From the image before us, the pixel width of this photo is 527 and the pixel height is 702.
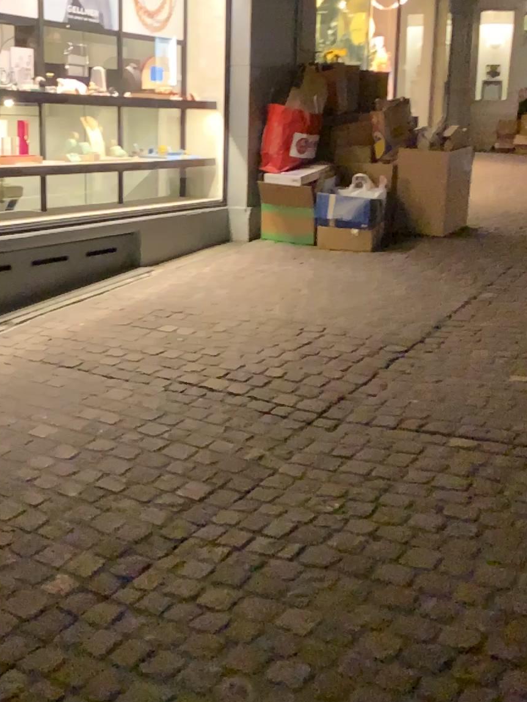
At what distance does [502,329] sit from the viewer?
15.2 feet

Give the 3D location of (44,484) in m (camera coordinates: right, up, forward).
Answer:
(-0.72, -0.44, 3.19)

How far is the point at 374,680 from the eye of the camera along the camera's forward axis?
215 centimetres

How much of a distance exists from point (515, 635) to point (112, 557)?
111 cm

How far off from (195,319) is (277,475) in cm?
177

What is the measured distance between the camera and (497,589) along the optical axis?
2.46m

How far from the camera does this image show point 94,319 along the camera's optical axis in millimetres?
4875

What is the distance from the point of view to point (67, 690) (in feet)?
7.23

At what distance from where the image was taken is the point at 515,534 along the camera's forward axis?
107 inches

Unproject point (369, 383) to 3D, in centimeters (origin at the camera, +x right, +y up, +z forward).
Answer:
(44, -13, 401)

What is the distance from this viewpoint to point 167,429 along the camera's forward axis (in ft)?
11.9

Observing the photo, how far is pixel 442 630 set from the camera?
2306 millimetres

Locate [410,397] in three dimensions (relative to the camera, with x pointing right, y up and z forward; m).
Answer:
(0.58, -0.18, 3.84)

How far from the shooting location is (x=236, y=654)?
2.28 meters
